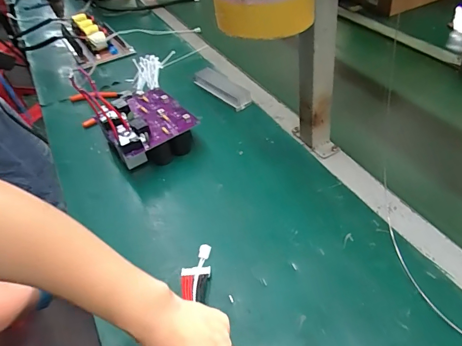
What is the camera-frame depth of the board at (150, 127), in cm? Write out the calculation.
Opposite edges: (117, 156), (195, 116)
Actual size across the line of sight ≈ 16.2 cm
Apparent size = √((195 − 117)² + (156 − 116)²) = 88 px
Focal length ≈ 370 px
Depth = focal length × actual size ÷ apparent size = 370 × 16.2 ÷ 88 = 68.1 cm
